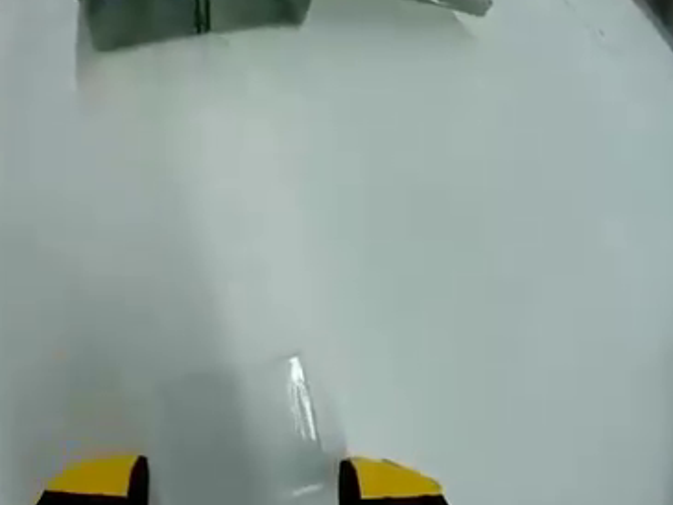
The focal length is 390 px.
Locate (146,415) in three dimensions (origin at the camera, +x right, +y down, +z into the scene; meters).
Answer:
(-0.061, 0.055, 0.110)

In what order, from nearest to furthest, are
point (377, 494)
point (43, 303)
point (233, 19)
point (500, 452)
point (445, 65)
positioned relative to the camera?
1. point (377, 494)
2. point (43, 303)
3. point (500, 452)
4. point (233, 19)
5. point (445, 65)

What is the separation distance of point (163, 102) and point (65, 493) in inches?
6.14

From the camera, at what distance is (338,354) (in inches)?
5.30

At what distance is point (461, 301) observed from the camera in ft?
0.509

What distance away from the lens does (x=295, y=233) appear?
0.479 feet

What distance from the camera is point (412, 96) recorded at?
18.9cm

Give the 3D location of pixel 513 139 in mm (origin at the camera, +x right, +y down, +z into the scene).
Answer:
(103, -64, 200)

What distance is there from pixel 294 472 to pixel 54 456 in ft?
0.282

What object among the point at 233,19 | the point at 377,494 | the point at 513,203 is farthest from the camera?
the point at 513,203

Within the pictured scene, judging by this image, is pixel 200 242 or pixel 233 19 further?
pixel 233 19

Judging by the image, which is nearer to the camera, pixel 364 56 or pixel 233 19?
pixel 233 19

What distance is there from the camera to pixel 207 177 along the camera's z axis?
0.145 metres

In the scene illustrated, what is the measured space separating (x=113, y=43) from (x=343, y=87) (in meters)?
0.114

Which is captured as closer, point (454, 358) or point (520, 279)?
point (454, 358)

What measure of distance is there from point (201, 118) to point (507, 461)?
0.644 ft

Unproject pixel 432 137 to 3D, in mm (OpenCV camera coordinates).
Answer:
(48, -56, 182)

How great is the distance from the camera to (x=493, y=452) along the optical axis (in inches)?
5.42

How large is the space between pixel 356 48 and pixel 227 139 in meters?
0.095

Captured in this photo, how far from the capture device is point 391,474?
0.091 meters

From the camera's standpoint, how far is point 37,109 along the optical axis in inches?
5.39

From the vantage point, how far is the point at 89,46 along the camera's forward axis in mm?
156

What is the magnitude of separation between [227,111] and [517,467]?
199mm
